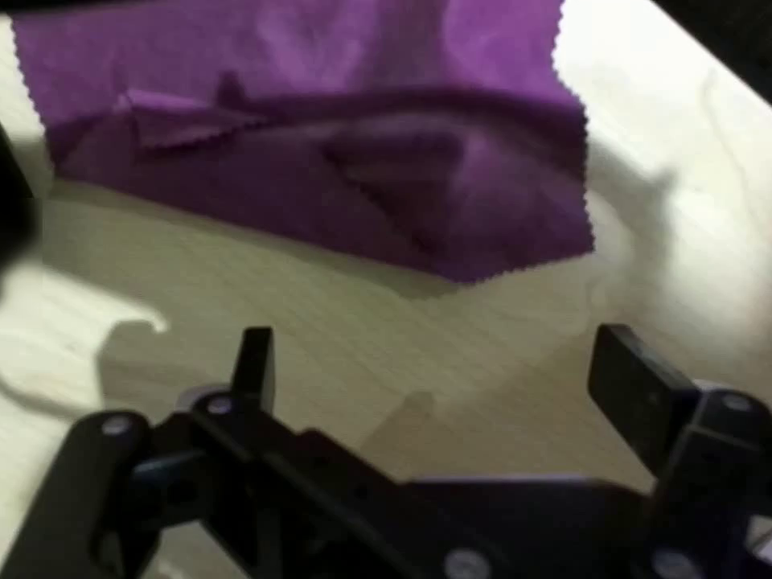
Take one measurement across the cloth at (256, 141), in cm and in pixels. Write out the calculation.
Actual span ≈ 17.3 cm
Opposite edges: (48, 141), (585, 141)
Apparent span = 585 − 48 = 537 px
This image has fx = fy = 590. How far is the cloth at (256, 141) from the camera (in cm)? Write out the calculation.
Distance = focal length × actual span ÷ apparent span = 590 × 17.3 ÷ 537 = 19.0 cm
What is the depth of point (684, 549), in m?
0.072
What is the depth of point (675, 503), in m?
0.081
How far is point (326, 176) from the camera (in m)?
0.193
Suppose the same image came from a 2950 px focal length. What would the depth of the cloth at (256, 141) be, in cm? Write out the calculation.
Distance = focal length × actual span ÷ apparent span = 2950 × 17.3 ÷ 537 = 95.0 cm
